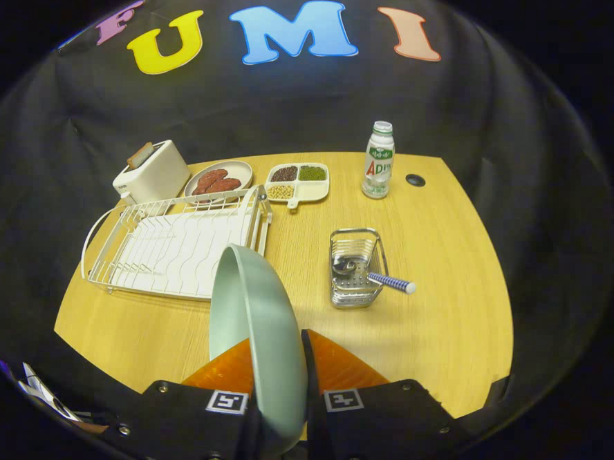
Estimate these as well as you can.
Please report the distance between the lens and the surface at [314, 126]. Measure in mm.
The surface at [314, 126] sits 694 mm from the camera.
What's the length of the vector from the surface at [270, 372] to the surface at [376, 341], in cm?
The estimated distance from the surface at [376, 341] to the surface at [270, 372] is 27.7 cm.
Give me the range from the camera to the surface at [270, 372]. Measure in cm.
The estimated depth of the surface at [270, 372] from the camera is 7.0 cm.
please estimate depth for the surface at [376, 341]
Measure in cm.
The surface at [376, 341] has a depth from the camera of 28.7 cm.
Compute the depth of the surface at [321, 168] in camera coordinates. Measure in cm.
The range from the camera to the surface at [321, 168] is 58.9 cm.
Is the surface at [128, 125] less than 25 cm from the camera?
No
